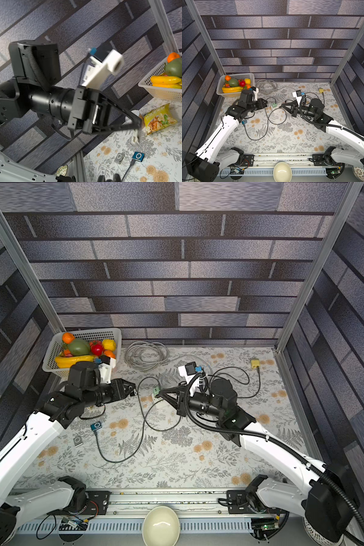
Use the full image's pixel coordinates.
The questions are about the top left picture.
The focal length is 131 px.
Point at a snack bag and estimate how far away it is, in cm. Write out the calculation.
Location: (159, 119)
Edges: (153, 109), (162, 129)
Span in the image = √((162 - 153)² + (129 - 109)²) = 22 px
Actual span ≈ 8.8 cm
Distance = focal length × actual span / span in the image = 131 × 8.8 / 22 = 52.4 cm
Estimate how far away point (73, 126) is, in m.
0.193
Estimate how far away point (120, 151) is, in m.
0.579
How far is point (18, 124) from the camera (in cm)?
62.1
